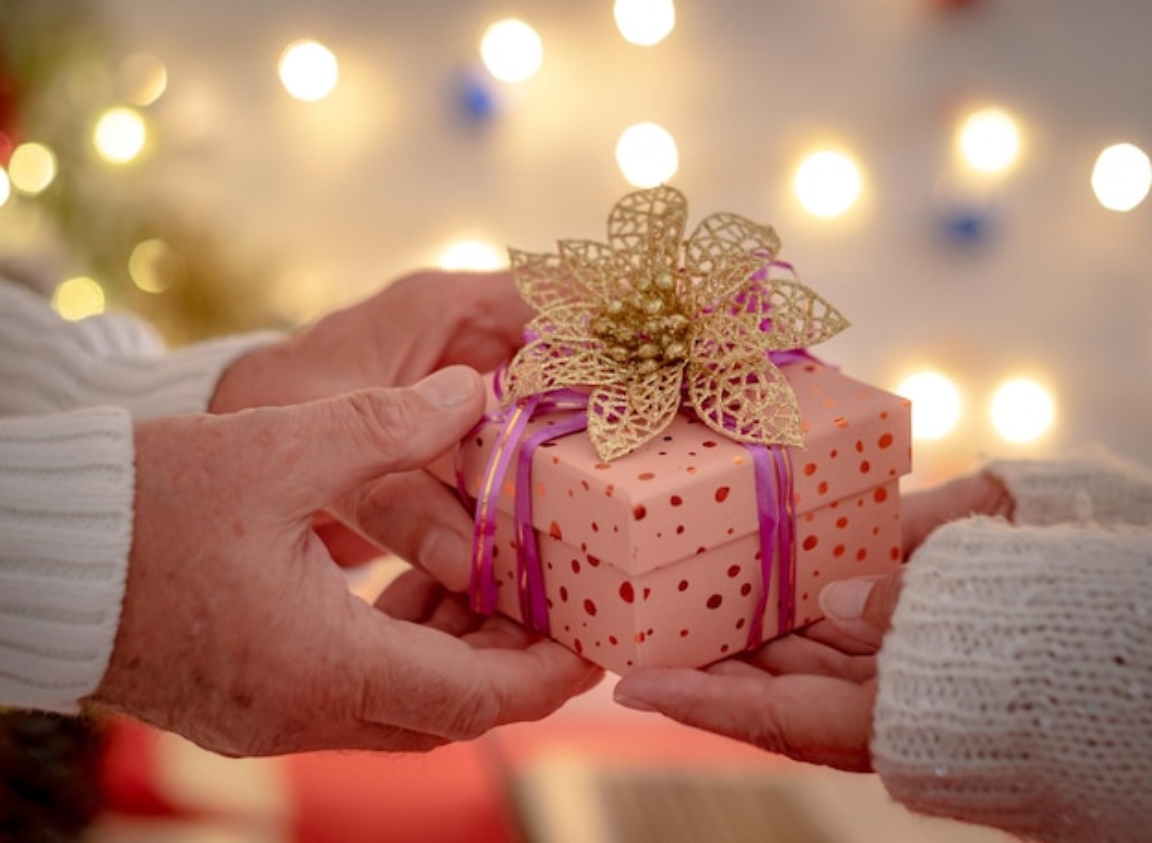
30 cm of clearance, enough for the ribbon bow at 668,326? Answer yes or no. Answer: Yes
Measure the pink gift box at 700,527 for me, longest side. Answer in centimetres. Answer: 14.9
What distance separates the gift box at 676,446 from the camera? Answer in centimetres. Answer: 71.5
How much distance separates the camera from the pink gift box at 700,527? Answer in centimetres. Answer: 69.7
